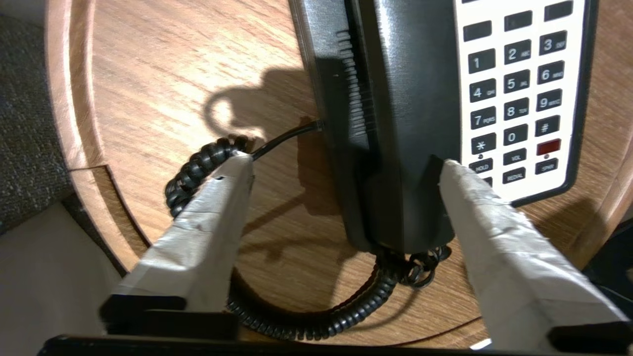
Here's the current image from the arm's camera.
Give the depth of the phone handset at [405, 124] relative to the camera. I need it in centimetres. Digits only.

15.0

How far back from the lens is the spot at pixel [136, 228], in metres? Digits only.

0.213

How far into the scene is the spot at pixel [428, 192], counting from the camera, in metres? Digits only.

0.163

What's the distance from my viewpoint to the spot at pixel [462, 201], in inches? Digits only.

4.9

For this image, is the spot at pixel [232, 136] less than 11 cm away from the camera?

No

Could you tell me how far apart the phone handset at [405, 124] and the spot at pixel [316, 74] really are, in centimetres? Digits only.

5.1

